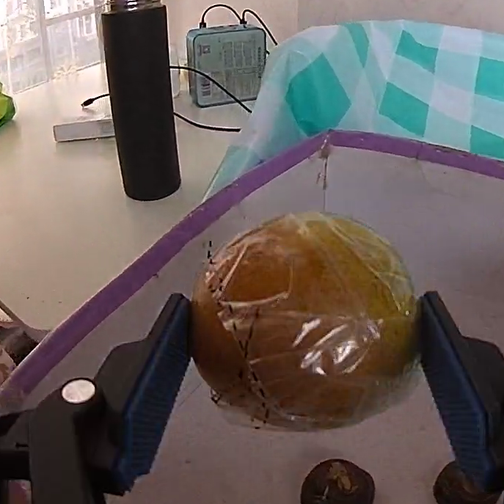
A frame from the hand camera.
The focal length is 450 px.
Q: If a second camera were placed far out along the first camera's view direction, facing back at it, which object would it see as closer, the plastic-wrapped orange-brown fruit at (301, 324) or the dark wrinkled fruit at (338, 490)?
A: The dark wrinkled fruit.
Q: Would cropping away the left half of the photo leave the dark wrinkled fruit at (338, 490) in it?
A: Yes.
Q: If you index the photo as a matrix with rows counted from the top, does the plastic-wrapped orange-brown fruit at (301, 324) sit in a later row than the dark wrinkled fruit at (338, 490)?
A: No.
